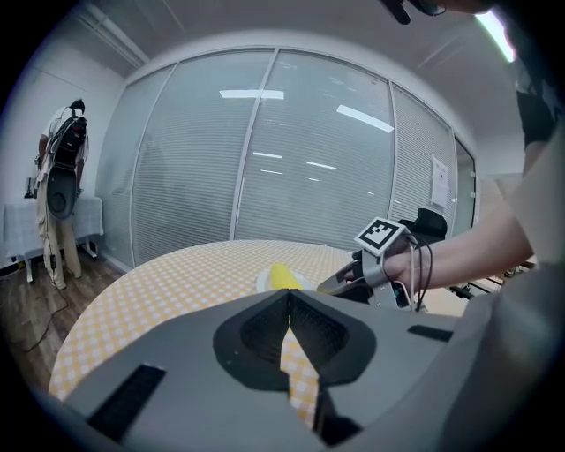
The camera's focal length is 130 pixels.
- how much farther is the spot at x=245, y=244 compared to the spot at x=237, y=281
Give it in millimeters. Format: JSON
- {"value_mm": 277}
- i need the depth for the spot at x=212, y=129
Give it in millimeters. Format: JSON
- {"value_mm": 756}
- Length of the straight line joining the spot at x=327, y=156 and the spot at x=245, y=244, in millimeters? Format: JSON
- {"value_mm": 741}
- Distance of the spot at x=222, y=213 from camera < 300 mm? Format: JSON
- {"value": false}
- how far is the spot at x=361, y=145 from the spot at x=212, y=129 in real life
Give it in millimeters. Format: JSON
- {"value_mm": 1065}
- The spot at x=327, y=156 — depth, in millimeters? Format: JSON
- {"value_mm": 799}
